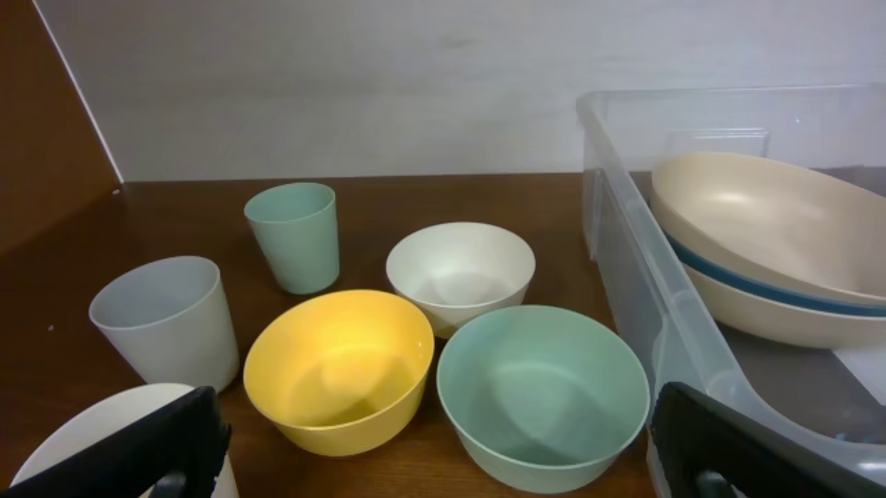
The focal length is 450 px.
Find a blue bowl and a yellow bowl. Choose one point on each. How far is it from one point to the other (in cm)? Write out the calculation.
Blue bowl: at (807, 302), depth ≈ 27.0 cm
Yellow bowl: at (337, 367), depth ≈ 31.0 cm
Offset across the image ≈ 29.9 cm
Depth offset = 31.0 - 27.0 = 4.0 cm
Straight-line distance = √(offset across the image² + depth offset²) = √(29.9² + 4.0²) = 30.2 cm
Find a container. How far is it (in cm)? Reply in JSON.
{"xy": [810, 126], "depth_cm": 41.8}
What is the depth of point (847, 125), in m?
0.414
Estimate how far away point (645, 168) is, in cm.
45.1
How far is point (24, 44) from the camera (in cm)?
53.3
